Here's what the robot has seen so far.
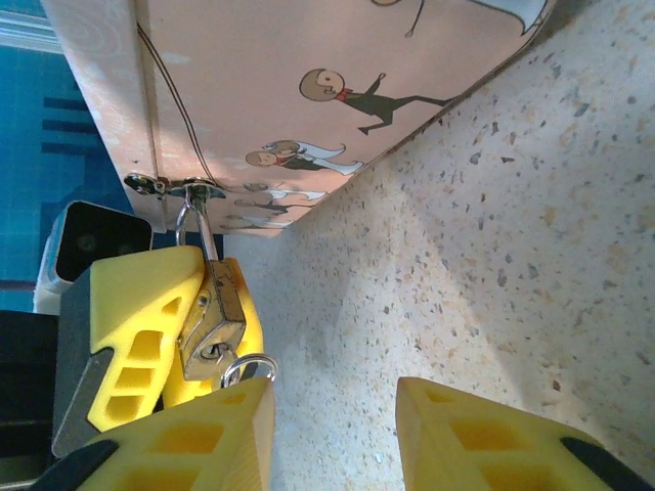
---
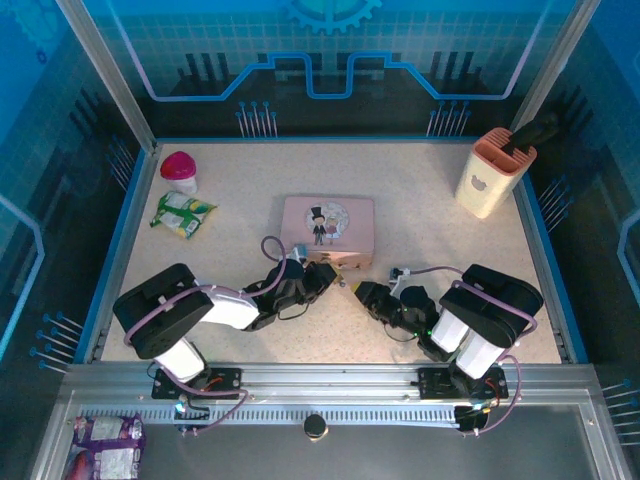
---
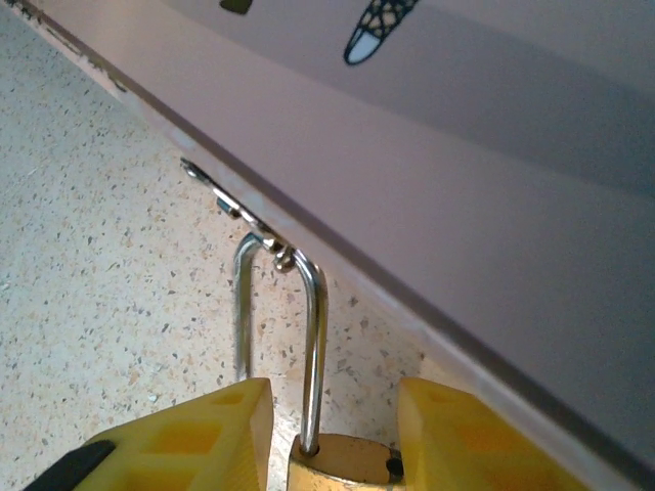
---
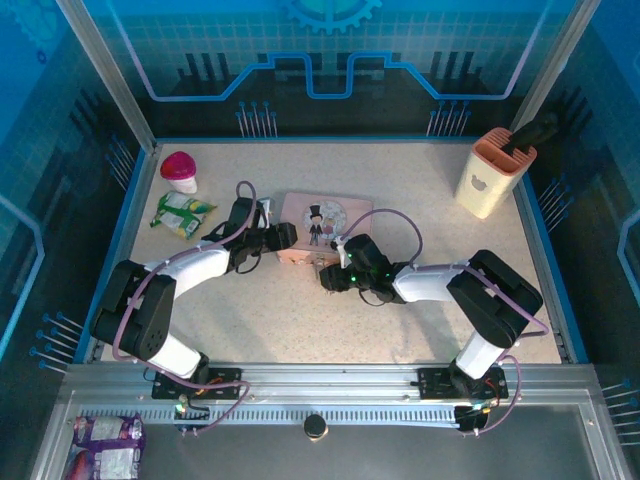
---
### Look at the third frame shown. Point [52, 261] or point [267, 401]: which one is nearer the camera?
Looks like point [267, 401].

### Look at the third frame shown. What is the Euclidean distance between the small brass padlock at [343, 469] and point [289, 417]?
About 1.5 inches apart.

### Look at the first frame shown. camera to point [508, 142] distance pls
I'd say 3.9 inches.

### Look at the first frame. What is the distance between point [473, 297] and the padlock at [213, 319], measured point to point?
Roughly 2.9 inches.

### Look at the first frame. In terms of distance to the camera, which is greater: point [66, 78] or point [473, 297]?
Point [66, 78] is further.

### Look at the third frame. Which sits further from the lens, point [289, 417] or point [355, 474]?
Point [289, 417] lies farther out.

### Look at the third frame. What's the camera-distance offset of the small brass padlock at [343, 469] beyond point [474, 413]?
0.8 inches.

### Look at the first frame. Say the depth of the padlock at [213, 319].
Maybe 4.5 inches.

